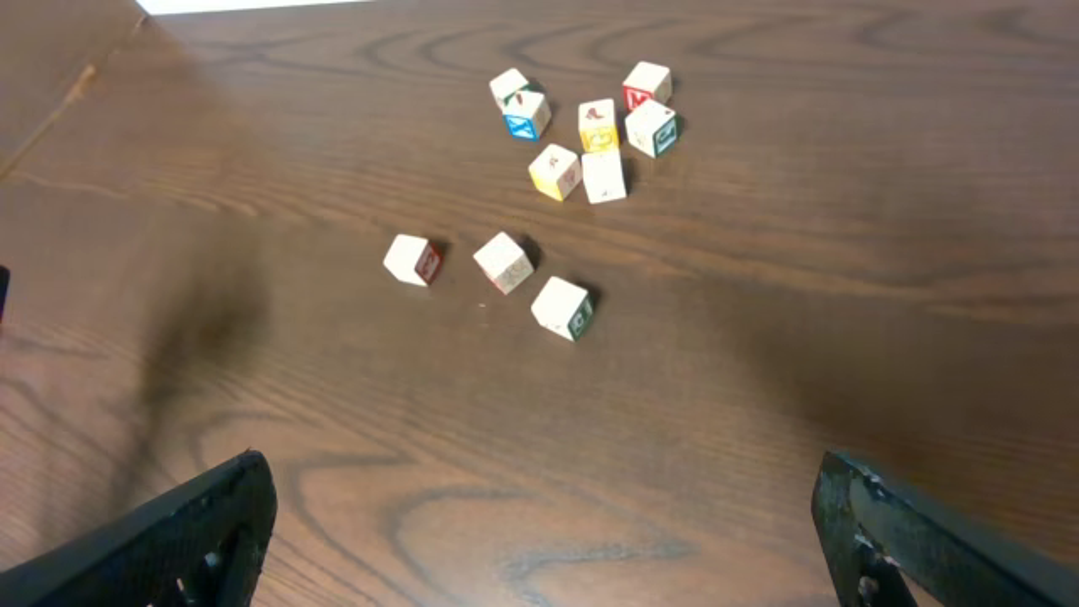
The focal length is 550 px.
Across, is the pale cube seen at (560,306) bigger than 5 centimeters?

no

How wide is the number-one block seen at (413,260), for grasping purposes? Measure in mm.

41 millimeters

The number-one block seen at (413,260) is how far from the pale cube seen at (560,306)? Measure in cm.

13.3 centimeters

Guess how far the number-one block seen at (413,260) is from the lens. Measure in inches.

17.2 inches

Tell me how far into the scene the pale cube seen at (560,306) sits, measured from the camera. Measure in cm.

38.2 centimeters

